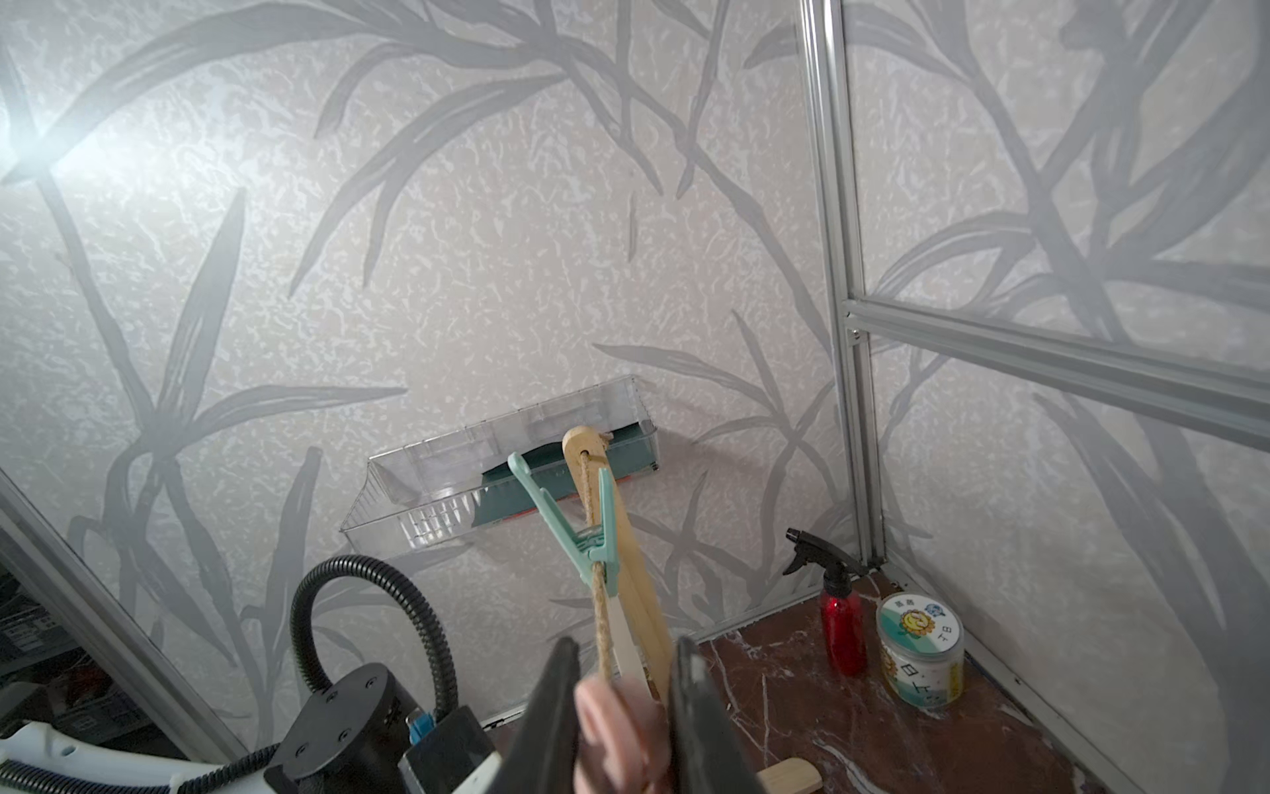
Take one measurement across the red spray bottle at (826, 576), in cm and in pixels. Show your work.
Actual span ≈ 17.1 cm
Edges: (804, 532), (865, 651)
Apparent span = √((865 - 804)² + (651 - 532)²) = 134 px
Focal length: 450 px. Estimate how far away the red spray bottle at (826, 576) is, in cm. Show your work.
Distance = focal length · actual span / apparent span = 450 · 17.1 / 134 = 57.4 cm
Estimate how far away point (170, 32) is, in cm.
40.9
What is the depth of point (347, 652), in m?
0.652
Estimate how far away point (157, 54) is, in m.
0.412
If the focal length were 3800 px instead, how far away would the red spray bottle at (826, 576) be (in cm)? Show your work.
Distance = focal length · actual span / apparent span = 3800 · 17.1 / 134 = 484.9 cm
